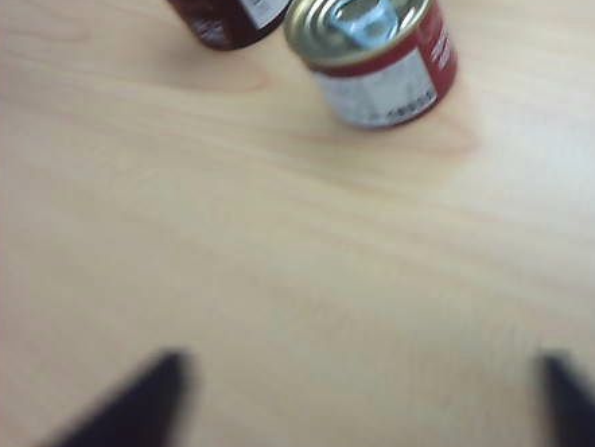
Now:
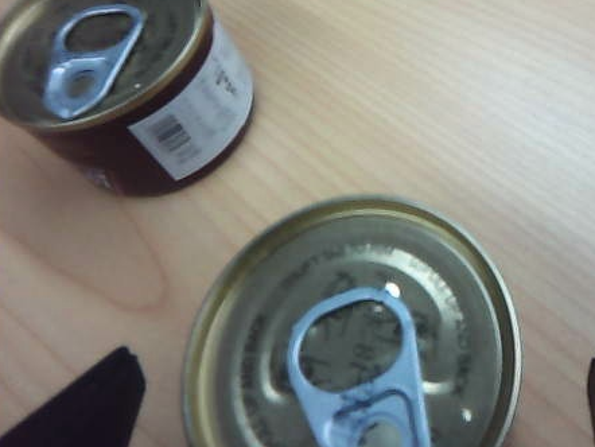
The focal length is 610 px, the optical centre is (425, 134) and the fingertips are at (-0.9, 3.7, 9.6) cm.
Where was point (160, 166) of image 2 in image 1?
[249, 16]
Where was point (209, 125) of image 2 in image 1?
out of view
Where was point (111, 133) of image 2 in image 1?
out of view
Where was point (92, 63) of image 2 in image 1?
out of view
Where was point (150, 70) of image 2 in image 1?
out of view
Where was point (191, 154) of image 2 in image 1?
[265, 9]
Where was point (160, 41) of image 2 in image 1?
out of view
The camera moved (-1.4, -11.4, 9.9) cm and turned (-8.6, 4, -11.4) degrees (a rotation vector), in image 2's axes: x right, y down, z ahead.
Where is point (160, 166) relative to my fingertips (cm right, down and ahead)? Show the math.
Match in image 1: (249, 16)
Lens distortion: small
With the camera's turn undone = (249, 16) rotated by (8.6, -4, 11.4) degrees = (231, -126)
Shift in y = -126 - 166 = -292 px
Pixels from centre = -126 - 134 = -260 px
Depth = (focal length * move down - pixels from centre * move ahead) / shift = (610 * (-11.4) - (-260) * 9.9) / (-292) = (-6954 - (-2574)) / (-292) = -4380 / (-292) = 15.0 cm
Right of the camera = (x - centre x) * depth / focal length = (160 - 425) * 15.0 / 610 = -6.5 cm
Down from the camera = (y - centre y) * depth / focal length = (166 - 134) * 15.0 / 610 = 0.8 cm
Offset = (right, down, depth) - fingertips = (-6.5, 0.8, 15.0) - (-0.9, 3.7, 9.6) = (-5.6, -2.9, 5.4) cm
Between the fingers? no
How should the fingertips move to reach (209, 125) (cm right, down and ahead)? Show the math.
Match in image 1: out of view, so can't triangulate
Depth ~ 15.5 cm
Right of the camera = (x - centre x) * depth / focal length = (209 - 425) * 15.5 / 610 = -5.5 cm
Down from the camera = (y - centre y) * depth / focal length = (125 - 134) * 15.5 / 610 = -0.2 cm
Offset = (right, down, depth) - fingertips = (-5.5, -0.2, 15.5) - (-0.9, 3.7, 9.6) = (-4.6, -3.9, 5.9) cm
Between the fingers? no
